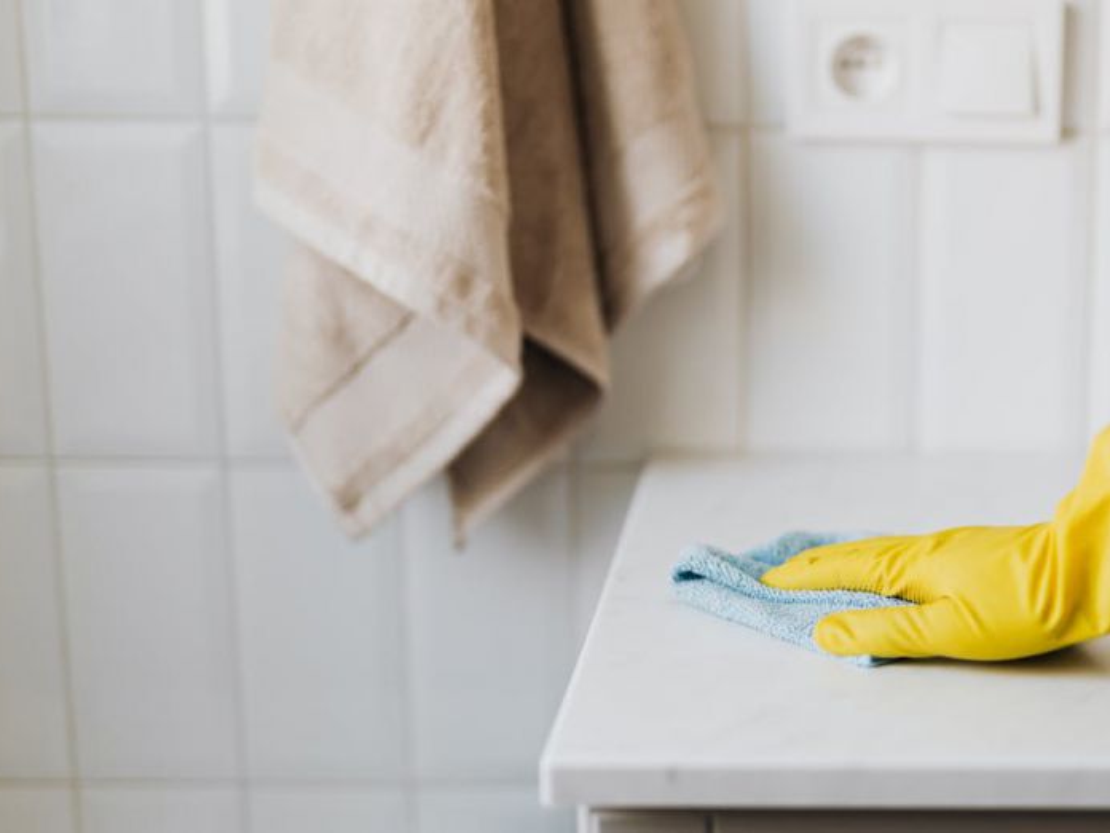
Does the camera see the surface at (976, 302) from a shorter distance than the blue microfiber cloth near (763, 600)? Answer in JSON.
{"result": false}

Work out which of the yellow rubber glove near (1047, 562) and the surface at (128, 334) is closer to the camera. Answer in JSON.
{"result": "yellow rubber glove near (1047, 562)"}

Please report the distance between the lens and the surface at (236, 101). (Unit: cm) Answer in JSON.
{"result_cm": 159.3}

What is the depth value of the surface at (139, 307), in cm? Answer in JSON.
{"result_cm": 162.3}

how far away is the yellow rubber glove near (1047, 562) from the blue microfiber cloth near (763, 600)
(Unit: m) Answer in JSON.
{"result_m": 0.158}

